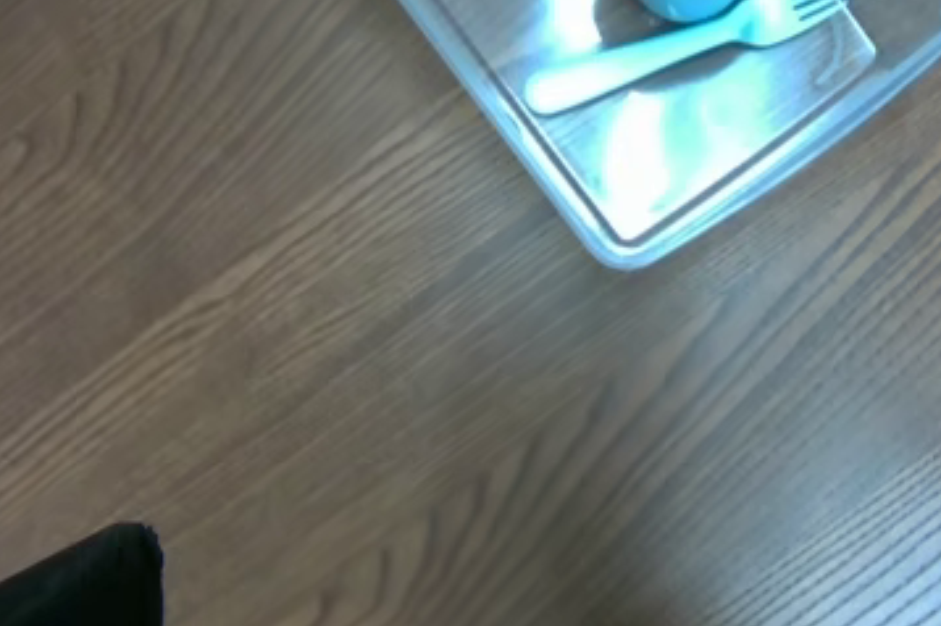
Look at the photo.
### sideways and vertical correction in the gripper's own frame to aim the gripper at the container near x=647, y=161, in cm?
3.1 cm to the right, 6.9 cm down

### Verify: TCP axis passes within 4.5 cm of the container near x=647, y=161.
no

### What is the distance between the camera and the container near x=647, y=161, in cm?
42.5 cm

